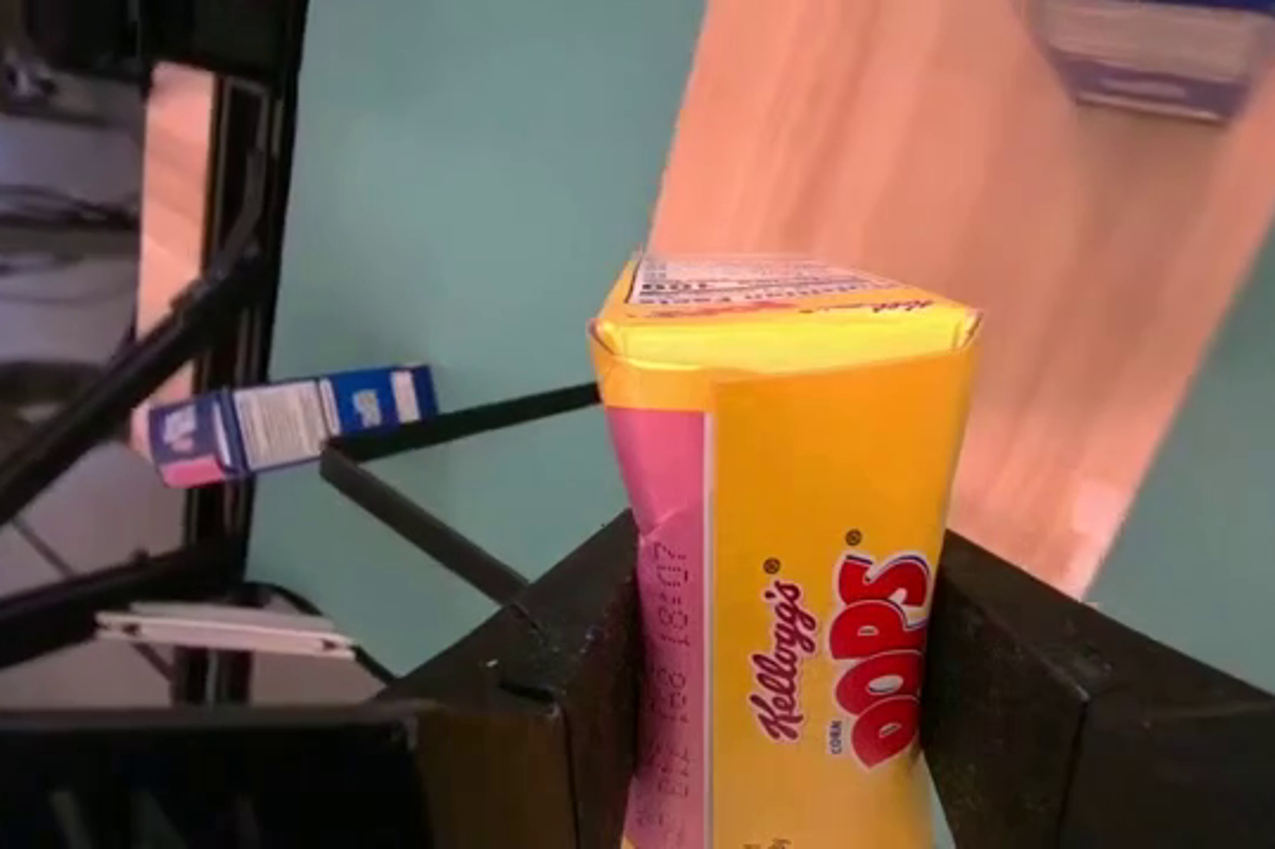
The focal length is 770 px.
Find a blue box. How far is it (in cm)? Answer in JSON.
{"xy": [240, 432], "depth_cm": 35.3}
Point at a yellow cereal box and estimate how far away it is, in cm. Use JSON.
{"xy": [783, 364], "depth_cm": 7.0}
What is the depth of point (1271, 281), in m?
0.248
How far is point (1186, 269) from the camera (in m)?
0.225
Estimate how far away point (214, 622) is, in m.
0.510
